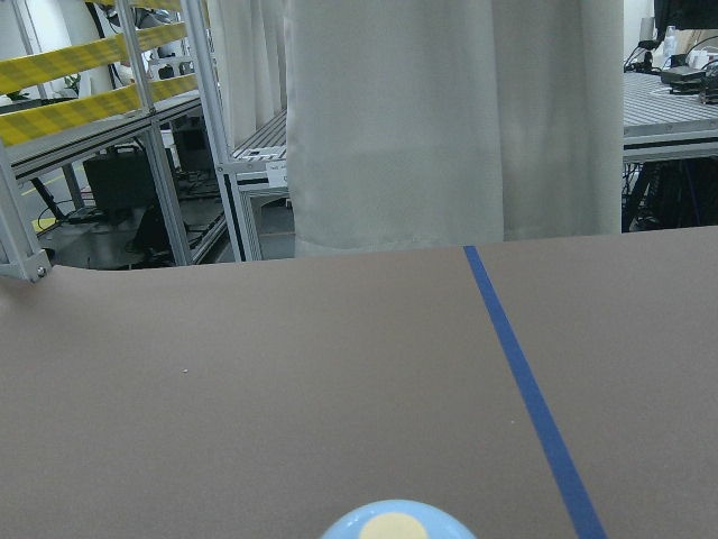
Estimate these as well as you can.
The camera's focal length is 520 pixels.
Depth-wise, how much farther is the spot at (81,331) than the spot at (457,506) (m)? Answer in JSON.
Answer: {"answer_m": 0.184}
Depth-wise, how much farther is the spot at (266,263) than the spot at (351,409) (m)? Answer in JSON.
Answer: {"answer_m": 0.208}
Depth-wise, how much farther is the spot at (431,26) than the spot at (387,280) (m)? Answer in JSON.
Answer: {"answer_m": 0.460}
